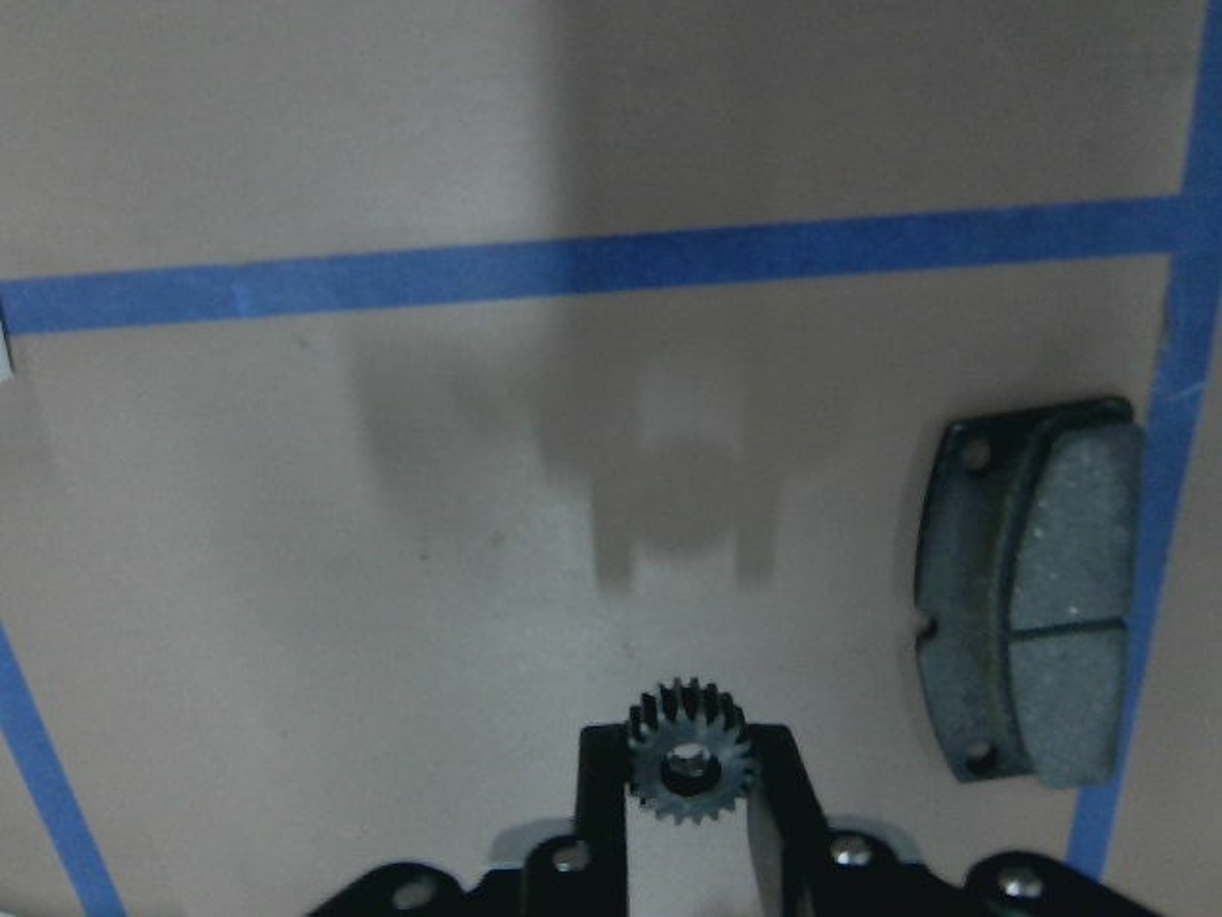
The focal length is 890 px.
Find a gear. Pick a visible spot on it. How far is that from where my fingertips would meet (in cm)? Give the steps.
Where the fingertips would meet: at (684, 779), depth ≈ 16.0 cm
Gear: at (694, 765), depth ≈ 14.5 cm
Forward = object depth − fingertip depth = 14.5 − 16.0 = -1.5 cm
Right of the fingertips ≈ 0.0 cm
Down from the fingertips ≈ -0.8 cm
Total distance = √(forward² + right² + down²) = √((-1.5)² + 0.0² + (-0.8)²) = 1.7 cm
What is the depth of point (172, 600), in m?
0.183
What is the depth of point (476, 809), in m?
0.208
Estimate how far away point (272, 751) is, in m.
0.200
